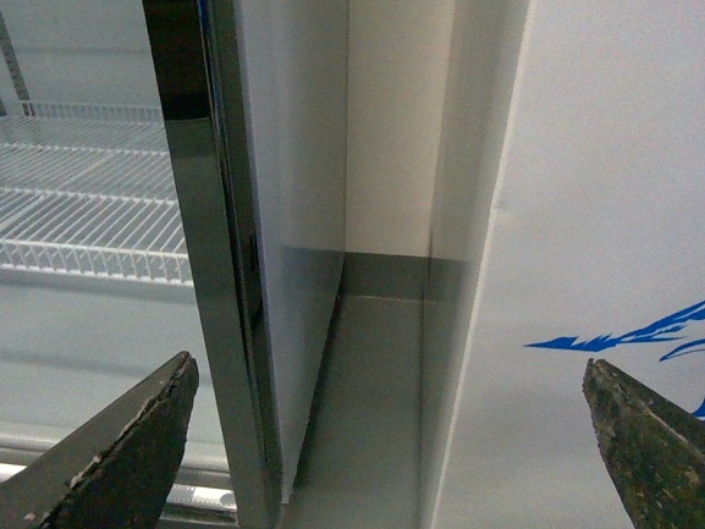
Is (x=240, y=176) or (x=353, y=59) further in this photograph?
(x=353, y=59)

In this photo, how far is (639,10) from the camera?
20.6cm

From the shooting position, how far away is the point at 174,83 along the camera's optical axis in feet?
0.840

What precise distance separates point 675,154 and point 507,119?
0.268 ft

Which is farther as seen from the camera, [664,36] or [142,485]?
[664,36]

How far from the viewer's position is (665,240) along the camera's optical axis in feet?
0.850

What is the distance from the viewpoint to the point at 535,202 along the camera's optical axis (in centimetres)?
25.6

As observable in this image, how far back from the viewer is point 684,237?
257mm

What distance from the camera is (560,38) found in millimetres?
215

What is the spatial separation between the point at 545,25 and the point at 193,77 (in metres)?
0.171

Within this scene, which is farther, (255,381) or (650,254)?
(255,381)

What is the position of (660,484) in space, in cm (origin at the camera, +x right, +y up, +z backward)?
(5.0, -3.6, -7.9)

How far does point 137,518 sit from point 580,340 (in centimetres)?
28.5

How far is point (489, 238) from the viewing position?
270 mm

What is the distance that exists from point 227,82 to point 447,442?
0.982 feet

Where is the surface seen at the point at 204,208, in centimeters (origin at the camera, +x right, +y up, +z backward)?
(-8.9, 3.4, -29.3)

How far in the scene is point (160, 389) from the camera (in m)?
0.083

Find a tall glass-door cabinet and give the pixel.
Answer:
(200,215)
